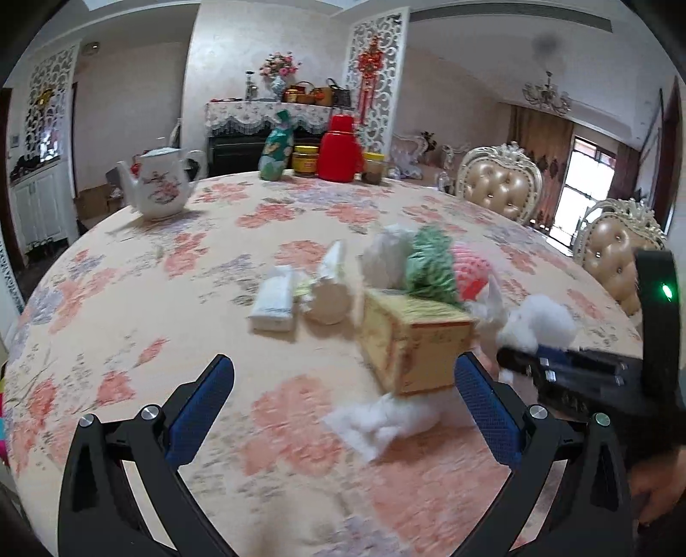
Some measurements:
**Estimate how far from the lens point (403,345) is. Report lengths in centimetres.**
About 14.8 cm.

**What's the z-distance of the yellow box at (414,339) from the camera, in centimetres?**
About 14.5 cm.

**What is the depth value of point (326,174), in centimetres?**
About 85.4 cm.

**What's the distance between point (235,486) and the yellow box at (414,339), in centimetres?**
About 14.4 cm.

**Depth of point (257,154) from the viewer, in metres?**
About 2.041 m.

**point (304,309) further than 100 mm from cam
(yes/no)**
Yes.

